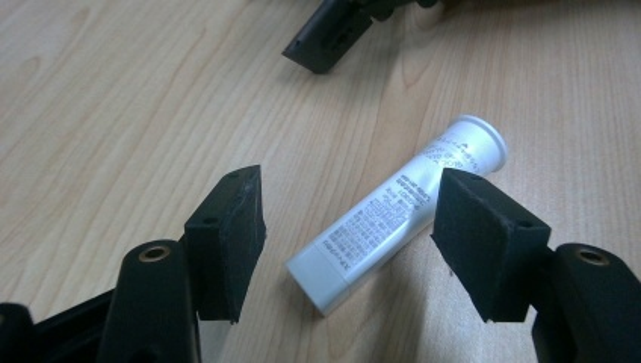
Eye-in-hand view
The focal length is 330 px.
<question>Distance of point <121, 106> from the lens? (in cm) Use a full sentence.</question>
<answer>The distance from the camera to point <121, 106> comes out to 17.4 centimetres.</answer>
<question>In this picture, how far from the camera is point <504, 280>? (in cm) Use a full sentence.</question>
<answer>Measured from the camera, point <504, 280> is 7.1 centimetres away.</answer>
<question>Can you estimate how far point <504, 280> is from point <517, 280>? (in cm) Use a full sentence.</question>
<answer>The segment joining point <517, 280> and point <504, 280> has a length of 0.3 centimetres.</answer>
